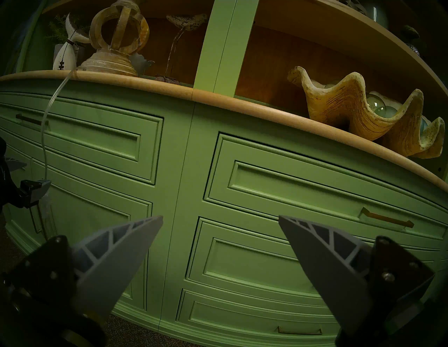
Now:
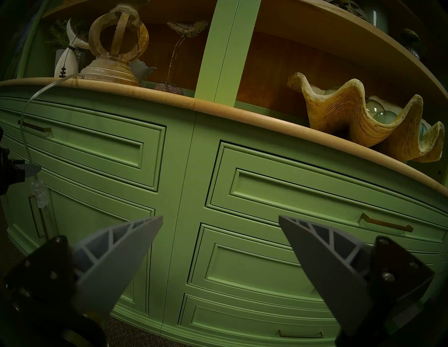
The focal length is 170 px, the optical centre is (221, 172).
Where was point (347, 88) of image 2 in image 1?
[348, 81]
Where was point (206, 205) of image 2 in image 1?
[204, 198]
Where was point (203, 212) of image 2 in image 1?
[201, 206]
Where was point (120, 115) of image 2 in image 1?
[117, 107]
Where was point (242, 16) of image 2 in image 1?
[241, 9]
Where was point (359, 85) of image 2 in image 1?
[359, 78]
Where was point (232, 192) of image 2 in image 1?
[231, 185]
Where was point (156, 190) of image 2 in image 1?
[153, 183]
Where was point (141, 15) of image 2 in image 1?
[142, 9]
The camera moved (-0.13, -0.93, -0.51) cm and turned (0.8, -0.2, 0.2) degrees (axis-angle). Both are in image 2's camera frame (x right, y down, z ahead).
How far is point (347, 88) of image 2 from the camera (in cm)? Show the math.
In image 1: (348, 81)
Lens distortion: too large to triangulate
Estimated depth ≈ 34.1 cm
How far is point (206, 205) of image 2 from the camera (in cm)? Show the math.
In image 1: (204, 198)
Lens distortion: small
With the camera's turn undone = (204, 198) rotated by (-0.8, 0.2, -0.2) degrees = (205, 200)
Parallax in y = 200 − 205 = -5 px, too small to triangulate
Estimated depth ≈ 34.2 cm
